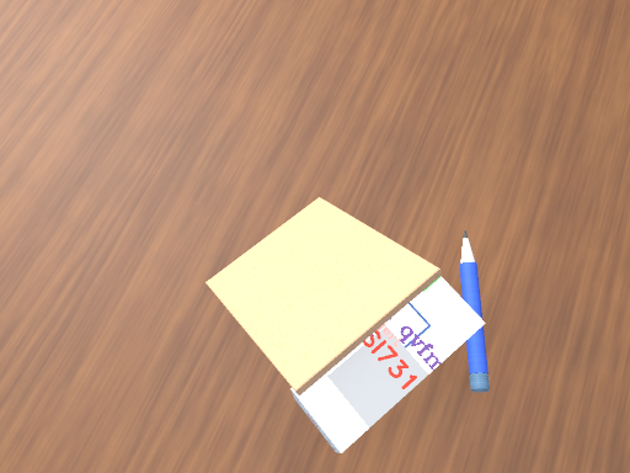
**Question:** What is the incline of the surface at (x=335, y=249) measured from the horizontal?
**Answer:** 36°

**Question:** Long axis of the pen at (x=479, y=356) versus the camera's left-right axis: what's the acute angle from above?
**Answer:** 89°

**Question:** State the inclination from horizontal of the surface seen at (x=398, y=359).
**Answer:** 0°

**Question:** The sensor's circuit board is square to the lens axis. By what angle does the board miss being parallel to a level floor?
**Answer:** 21°

